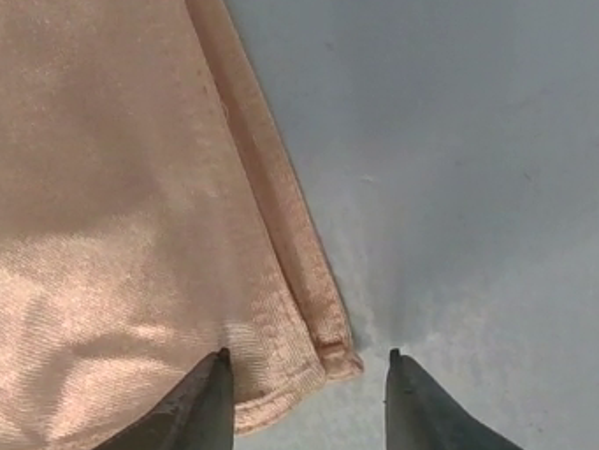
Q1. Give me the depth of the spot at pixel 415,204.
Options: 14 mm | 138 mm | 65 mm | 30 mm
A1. 138 mm

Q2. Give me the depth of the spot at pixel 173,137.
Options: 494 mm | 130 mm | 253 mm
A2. 130 mm

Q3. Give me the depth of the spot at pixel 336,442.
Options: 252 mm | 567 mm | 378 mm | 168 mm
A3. 168 mm

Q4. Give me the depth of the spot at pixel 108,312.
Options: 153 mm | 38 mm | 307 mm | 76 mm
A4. 153 mm

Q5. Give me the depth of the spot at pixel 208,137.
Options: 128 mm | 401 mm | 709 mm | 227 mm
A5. 128 mm

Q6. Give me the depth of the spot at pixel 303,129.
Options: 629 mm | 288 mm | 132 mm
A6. 132 mm

